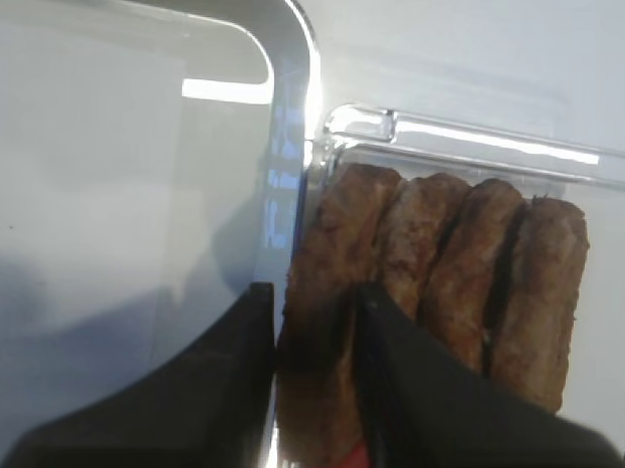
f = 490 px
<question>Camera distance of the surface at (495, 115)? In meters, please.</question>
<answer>0.208m.</answer>
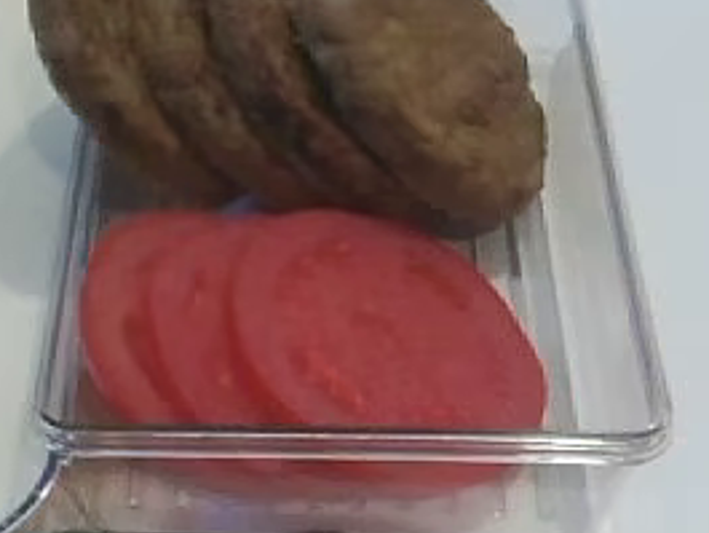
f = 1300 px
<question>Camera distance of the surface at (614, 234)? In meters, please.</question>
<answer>0.319m.</answer>
